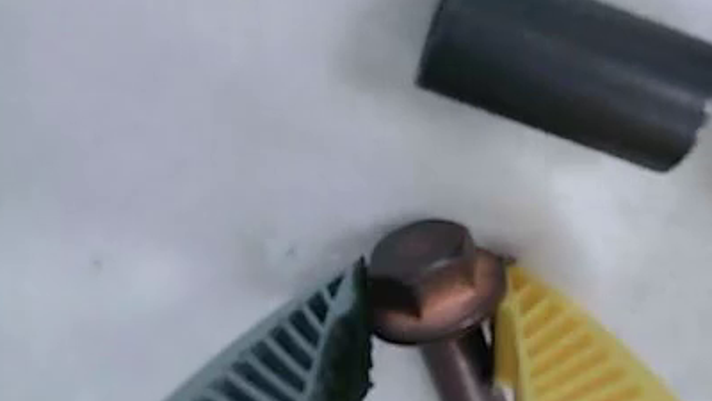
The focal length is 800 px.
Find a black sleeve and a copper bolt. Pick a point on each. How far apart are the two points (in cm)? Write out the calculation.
Black sleeve: pixel (568, 57), depth: about 9.7 cm
Copper bolt: pixel (435, 280), depth: about 11.1 cm
Offset across the image: about 3.3 cm
Depth offset = 11.1 - 9.7 = 1.4 cm
Straight-line distance = sqrt(offset across the image^2 + depth offset^2) = sqrt(3.3^2 + 1.4^2) = 3.6 cm
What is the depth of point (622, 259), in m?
0.121
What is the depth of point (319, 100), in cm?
11.2
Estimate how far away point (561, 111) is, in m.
0.100
